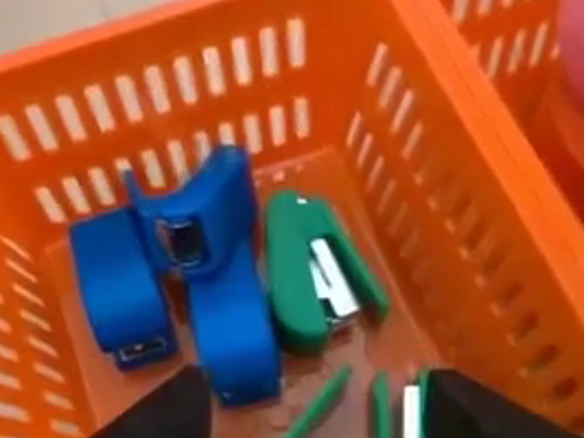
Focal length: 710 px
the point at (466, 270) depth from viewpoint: 16 cm
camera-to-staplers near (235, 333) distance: 16 cm
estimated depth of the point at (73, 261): 17 cm
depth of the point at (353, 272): 18 cm
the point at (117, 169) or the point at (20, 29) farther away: The point at (20, 29)
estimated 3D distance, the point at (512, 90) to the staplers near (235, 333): 11 cm
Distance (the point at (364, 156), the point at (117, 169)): 6 cm
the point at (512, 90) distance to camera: 21 cm
